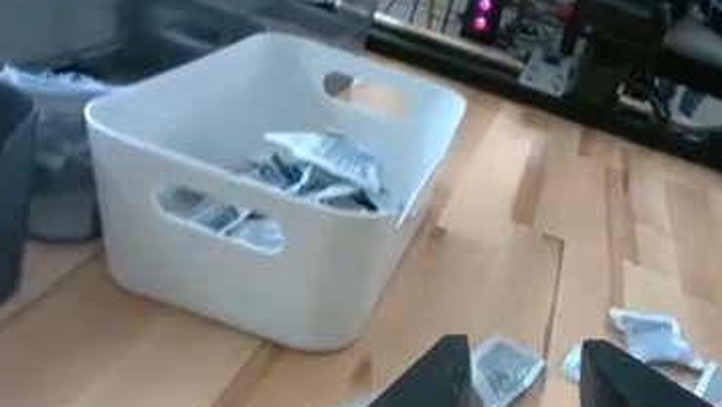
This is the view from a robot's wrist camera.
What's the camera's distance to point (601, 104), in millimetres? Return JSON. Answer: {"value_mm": 654}
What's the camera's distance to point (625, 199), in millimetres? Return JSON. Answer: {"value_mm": 509}
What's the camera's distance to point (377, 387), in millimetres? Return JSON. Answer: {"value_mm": 286}
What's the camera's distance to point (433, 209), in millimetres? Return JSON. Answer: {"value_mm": 434}
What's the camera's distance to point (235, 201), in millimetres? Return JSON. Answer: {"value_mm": 264}
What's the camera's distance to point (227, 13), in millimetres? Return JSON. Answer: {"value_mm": 456}
